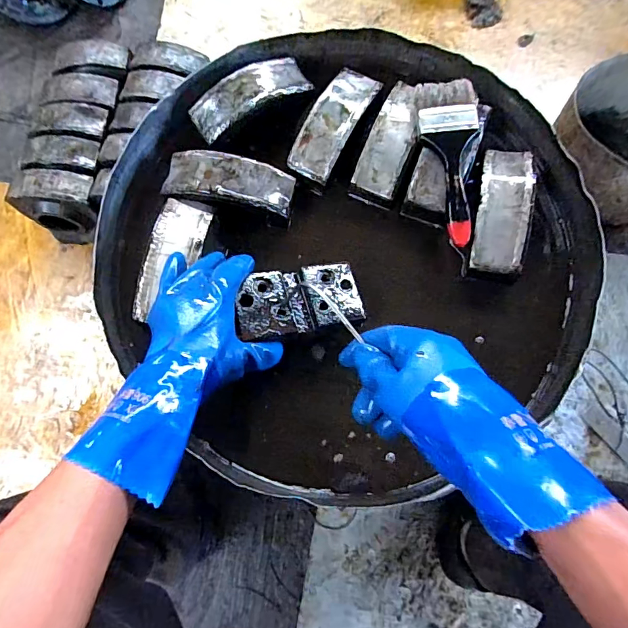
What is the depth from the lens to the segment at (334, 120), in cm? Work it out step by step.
Edges: (360, 73), (301, 175)
Physical size across the line of sight ≈ 15.5 cm
Size in the image = √((360 − 301)² + (175 − 73)²) = 118 px
Focal length ≈ 420 px
Depth = focal length × physical size / size in the image = 420 × 15.5 / 118 = 55.2 cm
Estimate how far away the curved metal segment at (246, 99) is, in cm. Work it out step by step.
Edges: (193, 123), (298, 66)
Physical size across the line of sight ≈ 15.5 cm
Size in the image = √((298 − 193)² + (123 − 66)²) = 119 px
Depth = focal length × physical size / size in the image = 420 × 15.5 / 119 = 54.7 cm
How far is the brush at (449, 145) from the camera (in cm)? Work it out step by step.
Edges: (457, 102), (457, 249)
Physical size across the line of sight ≈ 17.2 cm
Size in the image = 249 − 102 = 147 px
Depth = focal length × physical size / size in the image = 420 × 17.2 / 147 = 49.1 cm
